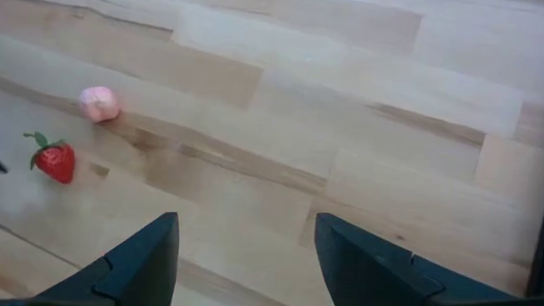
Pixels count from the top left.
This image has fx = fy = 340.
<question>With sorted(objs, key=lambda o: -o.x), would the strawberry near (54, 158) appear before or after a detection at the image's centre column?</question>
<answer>after</answer>
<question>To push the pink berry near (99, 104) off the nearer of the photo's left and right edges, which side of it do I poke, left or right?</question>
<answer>right</answer>
